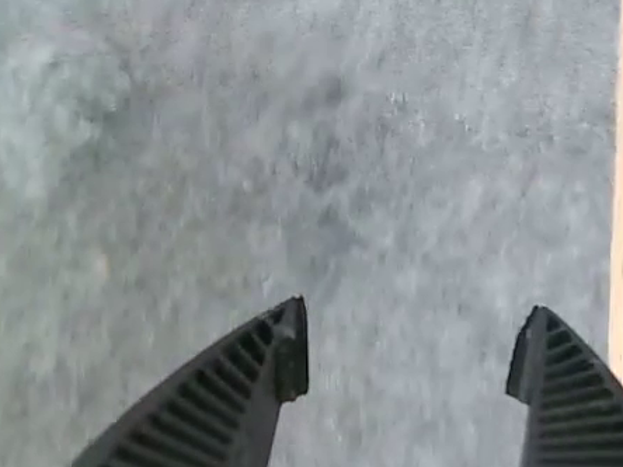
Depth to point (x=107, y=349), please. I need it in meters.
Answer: around 0.229 m
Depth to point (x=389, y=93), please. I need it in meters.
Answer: around 0.231 m
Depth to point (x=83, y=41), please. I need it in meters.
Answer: around 0.222 m
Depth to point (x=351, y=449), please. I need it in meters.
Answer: around 0.212 m
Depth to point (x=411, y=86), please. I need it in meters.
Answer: around 0.230 m
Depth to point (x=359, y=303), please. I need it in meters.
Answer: around 0.220 m
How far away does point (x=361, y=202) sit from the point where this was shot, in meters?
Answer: around 0.225 m
